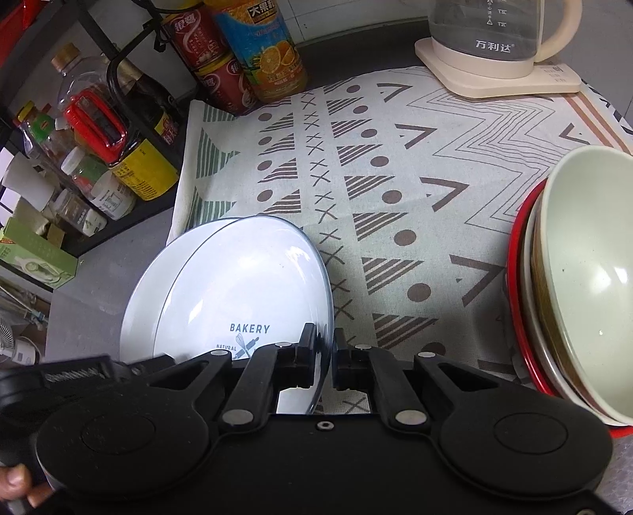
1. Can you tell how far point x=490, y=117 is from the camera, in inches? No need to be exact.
About 10 inches
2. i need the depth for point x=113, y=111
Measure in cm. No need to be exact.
About 22 centimetres
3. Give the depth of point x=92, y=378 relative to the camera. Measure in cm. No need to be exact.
About 12 centimetres
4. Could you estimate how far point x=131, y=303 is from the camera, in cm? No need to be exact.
About 20 centimetres
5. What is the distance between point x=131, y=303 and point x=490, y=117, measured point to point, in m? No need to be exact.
About 0.39 metres
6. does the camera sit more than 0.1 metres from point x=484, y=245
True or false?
True
